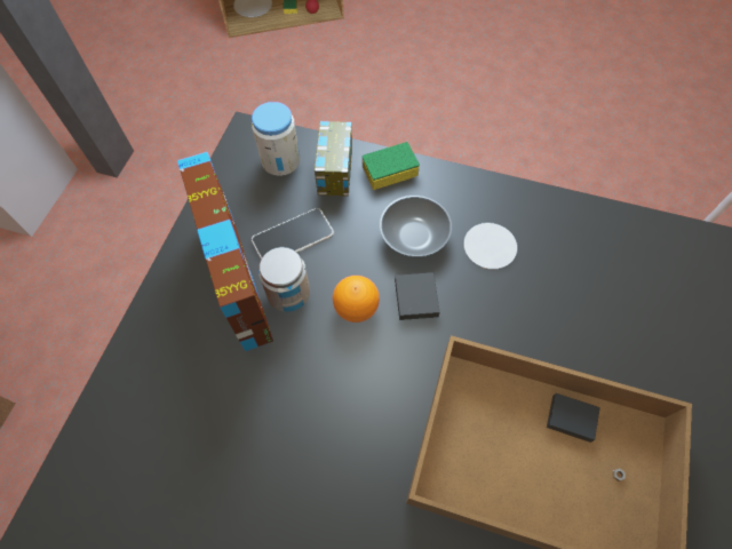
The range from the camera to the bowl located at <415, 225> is 1.097 m.
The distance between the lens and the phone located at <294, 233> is 1.085 m.
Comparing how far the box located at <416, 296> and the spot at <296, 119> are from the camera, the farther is the spot at <296, 119>.
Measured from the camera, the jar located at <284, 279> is 0.926 m away.
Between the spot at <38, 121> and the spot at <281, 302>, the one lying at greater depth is the spot at <38, 121>.
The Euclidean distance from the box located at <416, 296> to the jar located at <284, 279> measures 0.242 m.
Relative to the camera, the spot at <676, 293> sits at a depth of 1.031 m.
